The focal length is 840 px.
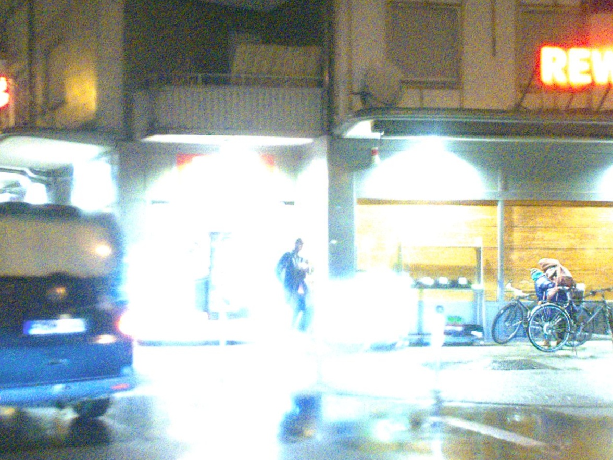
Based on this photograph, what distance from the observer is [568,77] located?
13.4 meters

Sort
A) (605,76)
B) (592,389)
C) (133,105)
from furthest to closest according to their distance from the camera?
(133,105) > (605,76) > (592,389)

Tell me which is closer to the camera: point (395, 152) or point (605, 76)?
point (605, 76)

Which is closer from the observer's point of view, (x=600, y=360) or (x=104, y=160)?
(x=600, y=360)

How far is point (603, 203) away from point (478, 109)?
9.29 feet

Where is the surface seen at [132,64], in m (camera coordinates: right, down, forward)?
(-3.20, -2.89, 15.46)

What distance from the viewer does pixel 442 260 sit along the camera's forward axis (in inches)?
592

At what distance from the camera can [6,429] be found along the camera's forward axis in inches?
255

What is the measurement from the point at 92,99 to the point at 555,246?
880 centimetres

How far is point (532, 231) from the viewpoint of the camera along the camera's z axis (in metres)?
15.3

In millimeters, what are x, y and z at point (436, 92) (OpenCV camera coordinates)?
(2335, -2344, 15208)

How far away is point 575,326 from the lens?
13455 millimetres

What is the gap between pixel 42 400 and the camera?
6664 mm

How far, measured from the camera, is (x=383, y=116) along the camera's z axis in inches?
516

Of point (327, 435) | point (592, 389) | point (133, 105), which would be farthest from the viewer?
point (133, 105)

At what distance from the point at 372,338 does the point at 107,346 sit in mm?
7563

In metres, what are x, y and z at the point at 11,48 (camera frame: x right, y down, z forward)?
(-7.30, -4.26, 20.68)

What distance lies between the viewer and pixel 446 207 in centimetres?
1504

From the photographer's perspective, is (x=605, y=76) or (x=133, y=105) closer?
(x=605, y=76)

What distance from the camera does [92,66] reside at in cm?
1549

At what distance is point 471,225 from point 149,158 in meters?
5.96

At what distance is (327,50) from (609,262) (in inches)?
248

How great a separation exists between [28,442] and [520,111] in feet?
30.3
